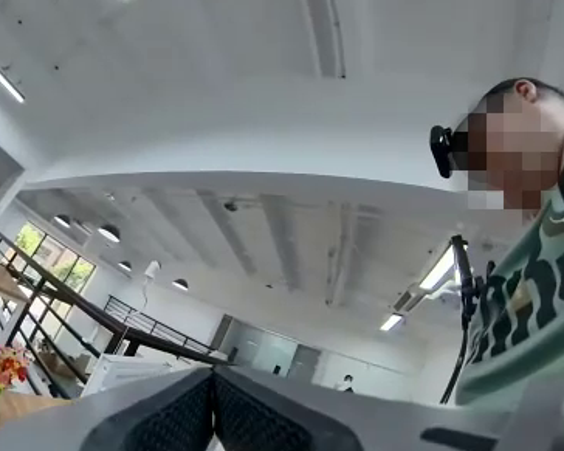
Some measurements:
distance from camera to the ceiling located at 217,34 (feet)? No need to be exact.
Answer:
~7 feet
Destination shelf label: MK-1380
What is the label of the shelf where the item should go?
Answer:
MK-1380
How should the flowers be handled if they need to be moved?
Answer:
Gently, without crushing the petals.
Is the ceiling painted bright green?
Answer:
No, it's whitish grey.
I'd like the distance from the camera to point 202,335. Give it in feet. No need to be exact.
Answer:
~20 feet
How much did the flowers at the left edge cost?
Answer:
The photo doesn't show what the flowers cost, so I can't tell.
